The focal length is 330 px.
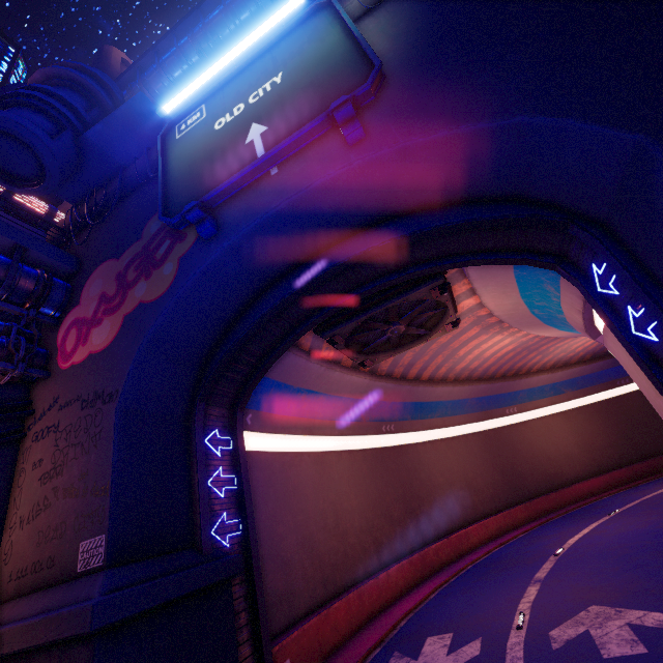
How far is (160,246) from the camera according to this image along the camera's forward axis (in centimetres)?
1130

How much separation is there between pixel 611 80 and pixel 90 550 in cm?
1500

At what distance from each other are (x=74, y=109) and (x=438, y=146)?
46.8 ft

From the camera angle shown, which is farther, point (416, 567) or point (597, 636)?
point (416, 567)

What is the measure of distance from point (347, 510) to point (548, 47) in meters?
19.6

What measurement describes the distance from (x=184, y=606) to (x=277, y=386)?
28.2ft

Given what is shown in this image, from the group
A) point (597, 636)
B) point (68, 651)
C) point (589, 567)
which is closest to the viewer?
point (68, 651)

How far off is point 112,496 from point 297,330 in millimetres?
7772

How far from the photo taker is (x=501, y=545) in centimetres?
2206

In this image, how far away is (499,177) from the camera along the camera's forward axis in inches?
334

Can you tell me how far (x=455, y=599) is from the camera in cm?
1458

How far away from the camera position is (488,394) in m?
31.1

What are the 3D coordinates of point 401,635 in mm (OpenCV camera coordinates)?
(2625, 11415, 12445)

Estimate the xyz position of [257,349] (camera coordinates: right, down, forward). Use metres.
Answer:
(-2.93, 0.72, 13.13)

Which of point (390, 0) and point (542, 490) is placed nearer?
point (390, 0)

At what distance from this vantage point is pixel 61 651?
672 centimetres

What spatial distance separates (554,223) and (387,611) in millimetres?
17231

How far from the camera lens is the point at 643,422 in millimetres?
34500

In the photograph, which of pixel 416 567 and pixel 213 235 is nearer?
pixel 213 235

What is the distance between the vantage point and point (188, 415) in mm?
11461

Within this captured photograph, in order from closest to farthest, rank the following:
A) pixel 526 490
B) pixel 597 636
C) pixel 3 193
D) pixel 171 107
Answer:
pixel 597 636 < pixel 171 107 < pixel 3 193 < pixel 526 490

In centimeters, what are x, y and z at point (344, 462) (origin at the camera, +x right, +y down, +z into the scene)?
(77, 781, 1975)

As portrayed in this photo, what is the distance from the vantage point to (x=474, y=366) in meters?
27.4
